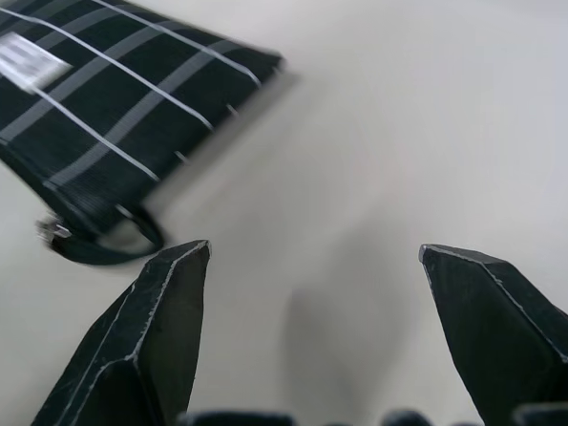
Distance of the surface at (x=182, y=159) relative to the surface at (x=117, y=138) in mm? My estimate is 32 mm.
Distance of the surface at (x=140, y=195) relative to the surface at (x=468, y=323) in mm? My estimate is 132 mm.
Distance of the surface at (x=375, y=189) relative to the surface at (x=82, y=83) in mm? My estimate is 159 mm.
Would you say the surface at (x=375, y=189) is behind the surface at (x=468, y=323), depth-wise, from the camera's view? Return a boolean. True
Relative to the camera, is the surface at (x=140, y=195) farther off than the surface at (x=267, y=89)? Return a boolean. False
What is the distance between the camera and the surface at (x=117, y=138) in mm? Its depth is about 173 mm.
